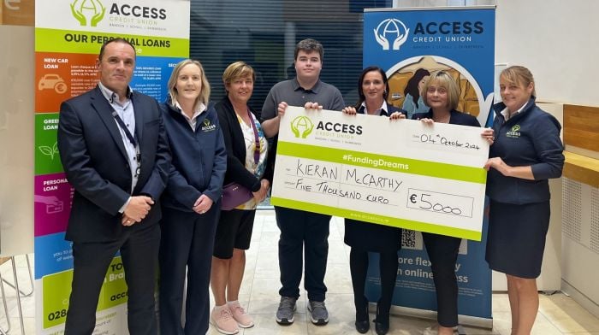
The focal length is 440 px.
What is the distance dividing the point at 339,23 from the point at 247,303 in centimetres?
372

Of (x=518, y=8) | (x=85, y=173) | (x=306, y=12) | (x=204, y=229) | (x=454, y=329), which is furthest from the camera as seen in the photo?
(x=306, y=12)

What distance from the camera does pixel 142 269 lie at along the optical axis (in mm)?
2170

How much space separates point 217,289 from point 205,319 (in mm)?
290

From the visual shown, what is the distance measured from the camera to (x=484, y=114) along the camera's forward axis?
270 cm

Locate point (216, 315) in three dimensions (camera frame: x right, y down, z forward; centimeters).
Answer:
(-53, 94, 281)

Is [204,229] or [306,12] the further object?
[306,12]

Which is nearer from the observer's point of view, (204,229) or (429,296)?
(204,229)

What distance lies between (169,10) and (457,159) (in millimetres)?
1794

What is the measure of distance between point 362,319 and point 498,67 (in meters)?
2.42

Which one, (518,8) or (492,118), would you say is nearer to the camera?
(492,118)

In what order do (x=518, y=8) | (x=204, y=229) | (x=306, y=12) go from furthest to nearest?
(x=306, y=12)
(x=518, y=8)
(x=204, y=229)

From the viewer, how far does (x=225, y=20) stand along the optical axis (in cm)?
546

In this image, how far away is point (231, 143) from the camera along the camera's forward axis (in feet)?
8.23

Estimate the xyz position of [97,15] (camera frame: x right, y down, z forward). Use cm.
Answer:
(-103, -77, 225)

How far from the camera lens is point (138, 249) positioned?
2.13 meters

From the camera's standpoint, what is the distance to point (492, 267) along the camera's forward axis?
2430mm

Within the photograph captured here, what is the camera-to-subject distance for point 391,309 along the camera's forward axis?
119 inches

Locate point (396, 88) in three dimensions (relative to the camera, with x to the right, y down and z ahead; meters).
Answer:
(0.62, -0.51, 2.82)

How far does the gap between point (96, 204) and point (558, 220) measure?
3.17 metres

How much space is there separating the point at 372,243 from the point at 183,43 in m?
1.62

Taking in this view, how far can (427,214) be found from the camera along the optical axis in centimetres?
240

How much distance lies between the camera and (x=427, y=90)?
2.49 meters
